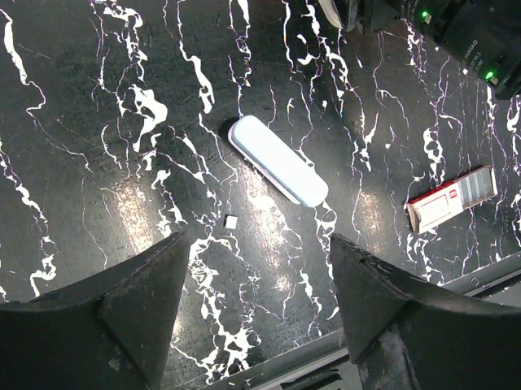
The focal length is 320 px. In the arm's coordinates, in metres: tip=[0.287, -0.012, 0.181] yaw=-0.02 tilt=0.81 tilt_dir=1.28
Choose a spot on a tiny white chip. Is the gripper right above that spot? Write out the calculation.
Tiny white chip: at (230, 221)
Where the gripper would land: (212, 200)
Offset right in the picture ≈ 0.017 m
Offset up in the picture ≈ -0.022 m
Picture right, in the arm's axes = (cos(yaw), sin(yaw)) = (cos(-0.02), sin(-0.02)) = (1.000, -0.020)
Picture up, in the arm's axes = (-sin(yaw), cos(yaw)) = (0.020, 1.000)
Move = offset right * picture right + offset up * picture up = 0.017 * (1.000, -0.020) + (-0.022) * (0.020, 1.000) = (0.017, -0.022) m
Target = tip + move = (0.287, -0.012) + (0.017, -0.022) = (0.304, -0.034) m
Distance to move = sqrt(0.017^2 + (-0.022)^2) = 0.028 m
Lined up (within 0.02 m)? 0.028 >= 0.02, so no
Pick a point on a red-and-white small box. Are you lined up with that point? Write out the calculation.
Red-and-white small box: at (442, 203)
Where the gripper would land: (212, 200)
Offset right in the picture ≈ 0.271 m
Offset up in the picture ≈ -0.008 m
Picture right, in the arm's axes = (cos(yaw), sin(yaw)) = (cos(-0.02), sin(-0.02)) = (1.000, -0.020)
Picture up, in the arm's axes = (-sin(yaw), cos(yaw)) = (0.020, 1.000)
Move = offset right * picture right + offset up * picture up = 0.271 * (1.000, -0.020) + (-0.008) * (0.020, 1.000) = (0.271, -0.013) m
Target = tip + move = (0.287, -0.012) + (0.271, -0.013) = (0.558, -0.025) m
Distance to move = sqrt(0.271^2 + (-0.013)^2) = 0.271 m
Lined up (within 0.02 m)? 0.271 >= 0.02, so no
